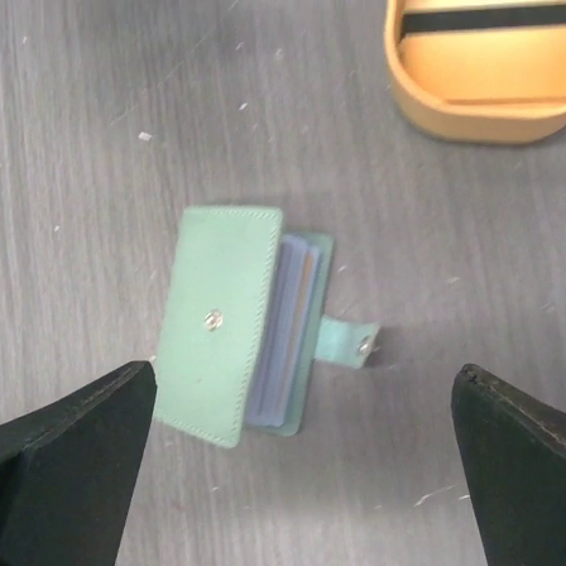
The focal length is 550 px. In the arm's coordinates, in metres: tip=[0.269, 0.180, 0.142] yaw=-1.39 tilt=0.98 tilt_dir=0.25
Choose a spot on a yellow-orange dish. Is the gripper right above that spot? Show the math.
Yellow-orange dish: pixel (503, 63)
Going straight down, the gripper lands at: (328, 370)
Error right in the picture ≈ 0.089 m
Error up in the picture ≈ 0.151 m
Picture right, in the arm's axes = (cos(yaw), sin(yaw)) = (cos(-1.39), sin(-1.39)) = (0.180, -0.984)
Picture up, in the arm's axes = (-sin(yaw), cos(yaw)) = (0.984, 0.180)
Move = error right * picture right + error up * picture up = 0.089 * (0.180, -0.984) + 0.151 * (0.984, 0.180) = (0.165, -0.060) m
Goal = tip + move = (0.269, 0.180) + (0.165, -0.060) = (0.434, 0.120) m
Length of the move = sqrt(0.165^2 + (-0.060)^2) = 0.176 m
Lined up (within 0.02 m)? 0.176 >= 0.02, so no
